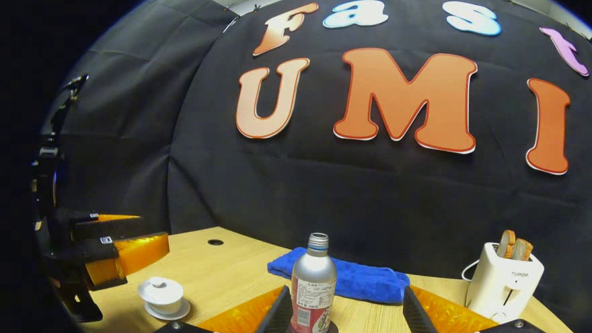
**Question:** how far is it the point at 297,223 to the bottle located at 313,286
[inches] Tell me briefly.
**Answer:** Around 14.6 in.

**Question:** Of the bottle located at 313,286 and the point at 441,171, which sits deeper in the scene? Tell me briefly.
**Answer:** The point at 441,171 is further away.

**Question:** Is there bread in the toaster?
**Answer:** Yes, there is bread sticking out of the toaster.

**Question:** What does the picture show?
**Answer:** A robot's gripper camera looks across a wooden table holding a bottle, a blue cloth, a toaster and a small white object, with a black curtain behind.

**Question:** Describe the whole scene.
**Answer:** A light wooden table stands in front of a black curtain decorated with large colourful letters. On it are a bottle, a folded blue cloth, a white toaster with bread in it and a small round white object. Orange gripper fingers show at the bottom, and another gripper is on the left.

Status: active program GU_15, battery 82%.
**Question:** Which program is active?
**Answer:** GU_15

